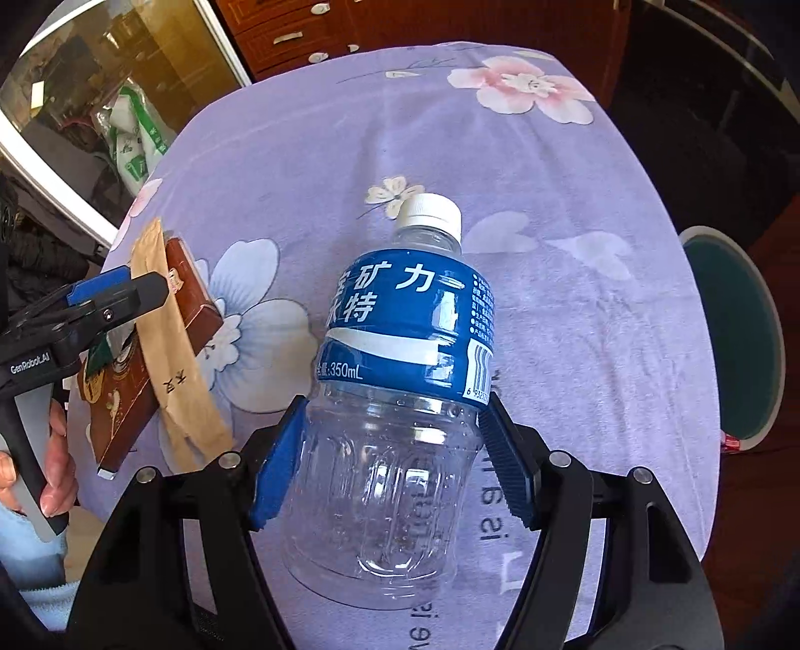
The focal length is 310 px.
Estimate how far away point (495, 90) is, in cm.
22.7
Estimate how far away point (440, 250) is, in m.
0.111
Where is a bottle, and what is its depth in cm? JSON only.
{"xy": [393, 443], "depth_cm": 8.8}
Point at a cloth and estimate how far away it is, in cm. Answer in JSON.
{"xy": [293, 174], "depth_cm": 21.9}
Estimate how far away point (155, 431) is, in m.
0.158
